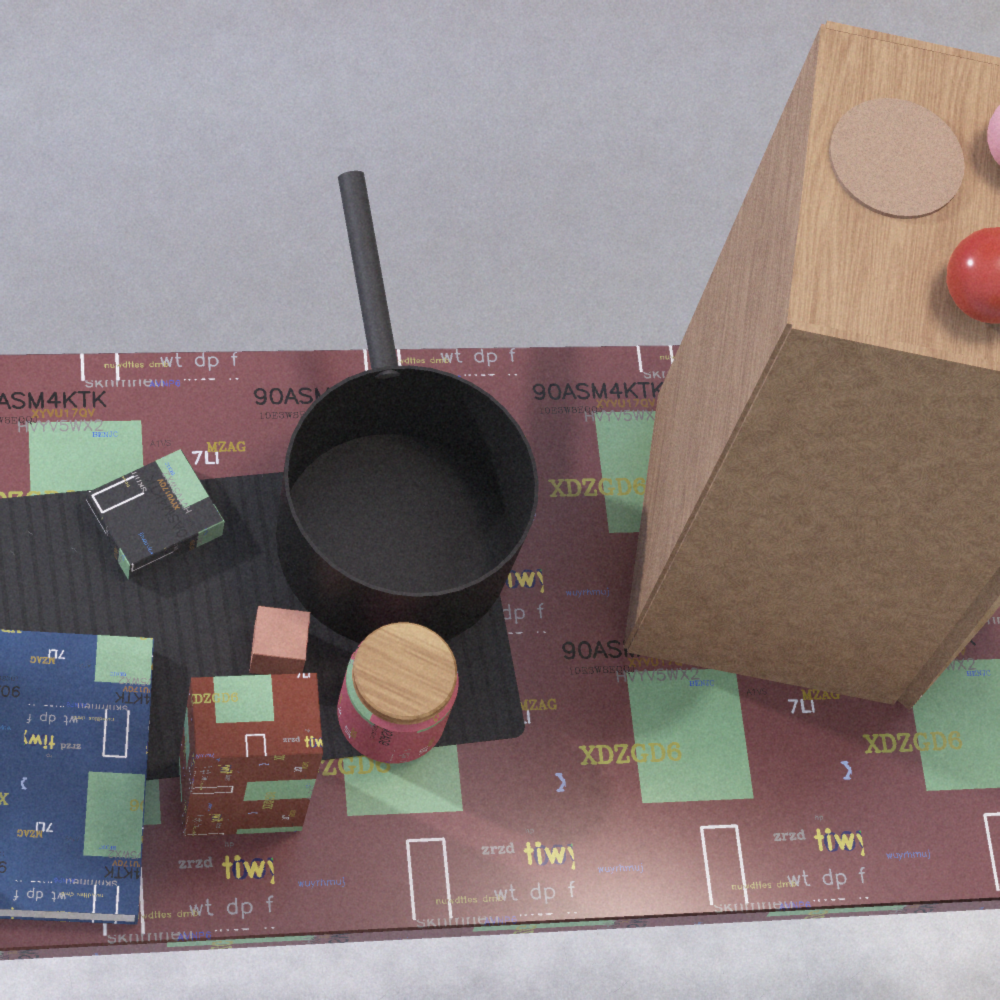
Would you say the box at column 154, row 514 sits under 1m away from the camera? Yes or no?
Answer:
No
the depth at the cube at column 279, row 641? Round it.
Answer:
2.2m
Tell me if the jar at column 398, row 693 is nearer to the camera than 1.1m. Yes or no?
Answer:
No
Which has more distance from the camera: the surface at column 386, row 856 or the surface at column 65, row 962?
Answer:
The surface at column 65, row 962
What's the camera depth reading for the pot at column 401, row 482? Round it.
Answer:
2.3m
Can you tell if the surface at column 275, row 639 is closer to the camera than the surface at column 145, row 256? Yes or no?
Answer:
Yes
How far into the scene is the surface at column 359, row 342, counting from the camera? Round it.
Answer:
2.9m
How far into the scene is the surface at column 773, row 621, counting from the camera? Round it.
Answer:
2.2m
